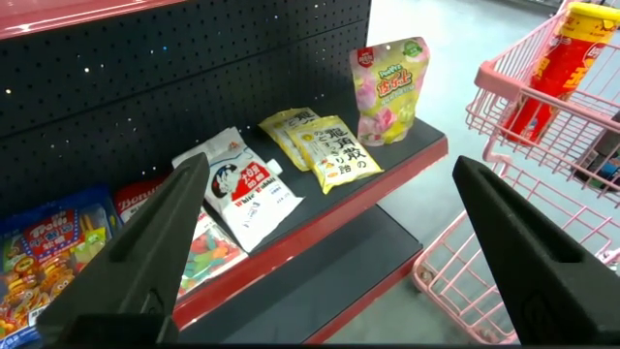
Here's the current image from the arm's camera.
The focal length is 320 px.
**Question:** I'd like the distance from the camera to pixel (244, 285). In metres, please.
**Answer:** 0.494

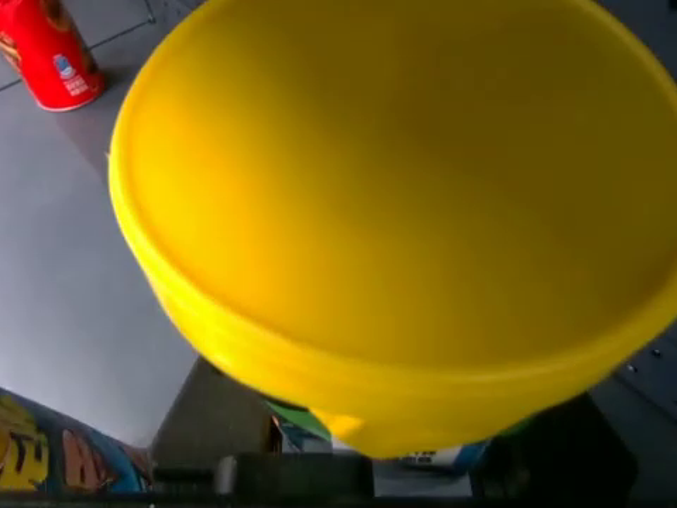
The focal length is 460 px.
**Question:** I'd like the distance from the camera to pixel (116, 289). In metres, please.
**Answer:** 0.301

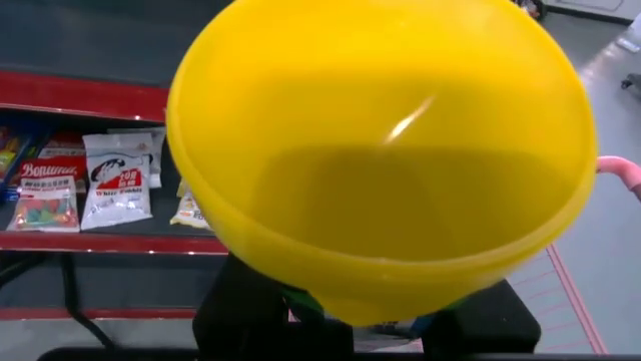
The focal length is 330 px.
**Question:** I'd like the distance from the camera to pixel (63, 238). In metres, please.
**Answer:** 0.666

